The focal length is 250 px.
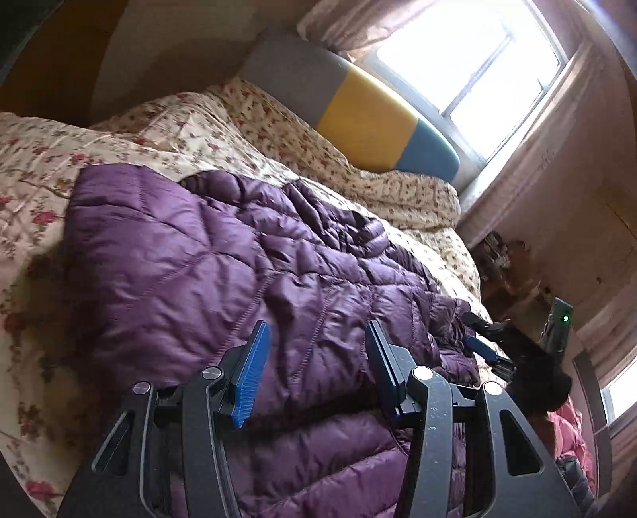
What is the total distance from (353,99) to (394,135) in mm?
234

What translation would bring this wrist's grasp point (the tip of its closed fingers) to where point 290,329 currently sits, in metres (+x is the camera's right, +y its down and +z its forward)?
(-0.018, 0.006, 0.027)

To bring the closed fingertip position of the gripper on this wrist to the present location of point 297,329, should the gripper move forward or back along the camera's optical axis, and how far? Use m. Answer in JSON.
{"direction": "forward", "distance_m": 0.029}

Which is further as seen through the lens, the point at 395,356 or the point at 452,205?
the point at 452,205

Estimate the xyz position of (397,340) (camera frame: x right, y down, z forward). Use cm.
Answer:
(7.0, 6.5, 20.5)

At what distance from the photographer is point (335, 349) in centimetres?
16.5

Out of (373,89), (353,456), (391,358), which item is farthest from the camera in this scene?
(373,89)

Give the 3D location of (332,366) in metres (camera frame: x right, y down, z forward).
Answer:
(0.010, 0.068, 0.159)

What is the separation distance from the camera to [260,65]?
64.7 cm

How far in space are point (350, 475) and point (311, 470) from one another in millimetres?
30

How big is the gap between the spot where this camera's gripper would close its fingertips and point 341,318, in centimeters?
5.6

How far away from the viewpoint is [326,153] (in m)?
0.821

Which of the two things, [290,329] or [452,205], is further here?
[452,205]

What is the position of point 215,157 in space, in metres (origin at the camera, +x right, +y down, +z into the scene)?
(-0.216, -0.230, 0.451)

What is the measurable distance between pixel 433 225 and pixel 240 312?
3.737ft

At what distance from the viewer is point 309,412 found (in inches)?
5.65

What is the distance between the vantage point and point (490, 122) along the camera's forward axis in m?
1.104

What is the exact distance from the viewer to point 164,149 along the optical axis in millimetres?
358

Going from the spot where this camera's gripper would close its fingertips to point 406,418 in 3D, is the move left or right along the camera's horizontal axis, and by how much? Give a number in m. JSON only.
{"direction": "right", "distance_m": 0.028}

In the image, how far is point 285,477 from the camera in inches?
4.13

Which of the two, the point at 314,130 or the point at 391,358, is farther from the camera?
the point at 314,130

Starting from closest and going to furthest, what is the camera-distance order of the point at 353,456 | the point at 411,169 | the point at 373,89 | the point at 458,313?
1. the point at 353,456
2. the point at 458,313
3. the point at 373,89
4. the point at 411,169

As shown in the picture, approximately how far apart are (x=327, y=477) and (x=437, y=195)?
121.8 centimetres

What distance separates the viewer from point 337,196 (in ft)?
2.126

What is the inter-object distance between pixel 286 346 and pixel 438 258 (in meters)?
0.822

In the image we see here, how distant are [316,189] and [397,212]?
57.0 cm

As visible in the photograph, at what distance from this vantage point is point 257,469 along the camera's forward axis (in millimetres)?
103
